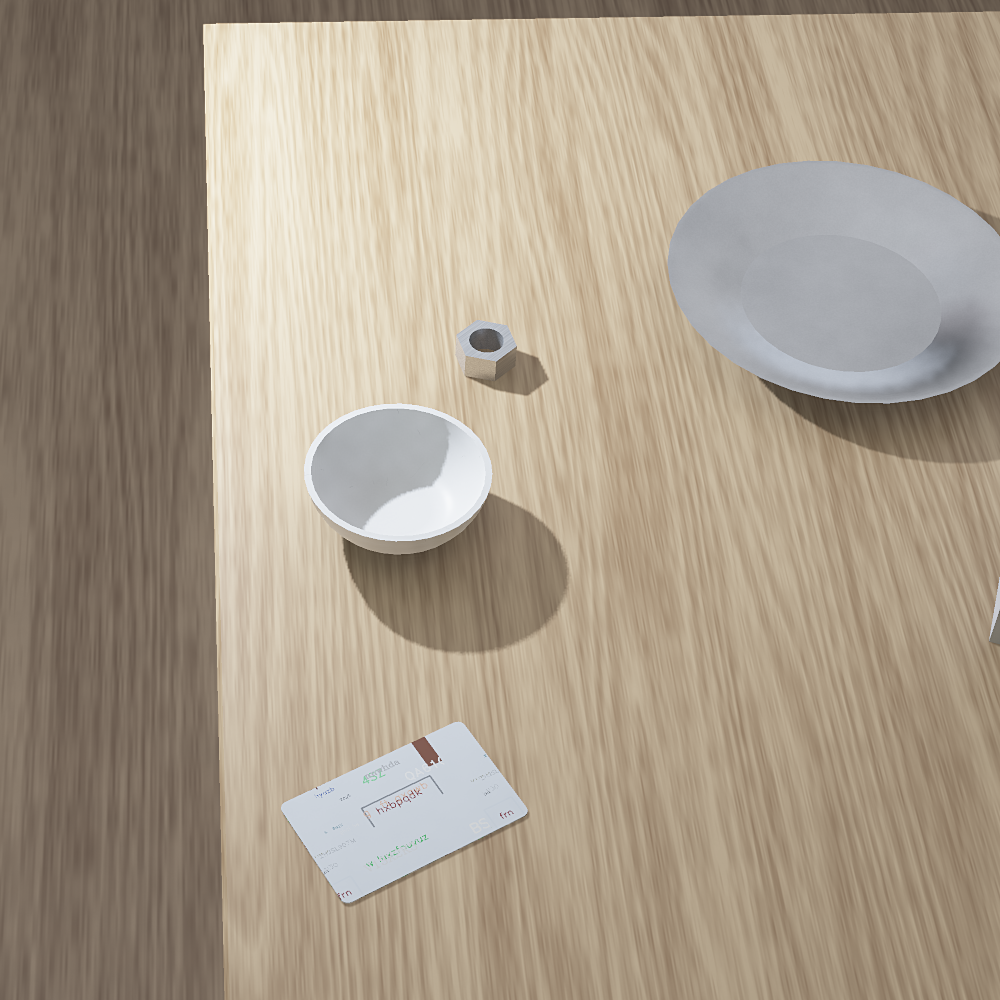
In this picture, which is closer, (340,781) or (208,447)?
(340,781)

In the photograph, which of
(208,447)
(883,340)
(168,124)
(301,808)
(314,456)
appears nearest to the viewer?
(301,808)

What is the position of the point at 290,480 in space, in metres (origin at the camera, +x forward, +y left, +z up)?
(1.032, 0.095, 0.009)

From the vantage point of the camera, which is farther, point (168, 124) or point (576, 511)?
point (168, 124)

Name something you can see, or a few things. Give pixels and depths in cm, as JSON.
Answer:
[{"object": "bowl", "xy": [397, 477], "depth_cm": 103.1}, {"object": "nut", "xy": [485, 340], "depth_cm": 109.3}]

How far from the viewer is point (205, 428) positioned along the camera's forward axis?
1.944 meters

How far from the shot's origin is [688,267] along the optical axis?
44.04 inches

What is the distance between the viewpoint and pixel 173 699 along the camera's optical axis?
174.8 cm

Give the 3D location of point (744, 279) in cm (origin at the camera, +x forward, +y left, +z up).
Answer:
(113.5, -12.2, 11.0)

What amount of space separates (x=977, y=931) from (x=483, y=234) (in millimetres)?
447

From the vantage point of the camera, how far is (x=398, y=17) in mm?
2354

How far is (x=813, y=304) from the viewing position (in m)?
1.125

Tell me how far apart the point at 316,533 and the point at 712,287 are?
246 mm

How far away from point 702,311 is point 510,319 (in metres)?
0.094

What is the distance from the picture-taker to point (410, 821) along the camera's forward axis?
2.985ft

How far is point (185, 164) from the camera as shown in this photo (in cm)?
217.7

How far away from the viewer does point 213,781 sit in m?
1.699

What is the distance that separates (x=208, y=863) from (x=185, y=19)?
3.365ft
